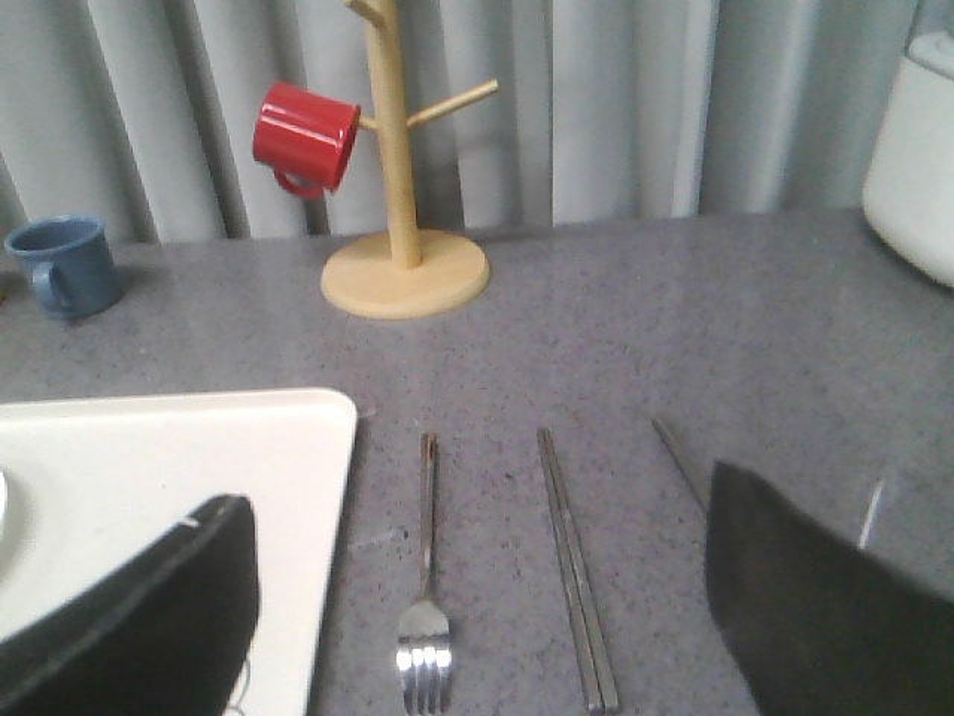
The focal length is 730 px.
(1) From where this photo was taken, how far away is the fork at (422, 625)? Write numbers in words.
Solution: Fourteen inches.
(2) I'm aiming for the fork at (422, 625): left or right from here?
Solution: Left.
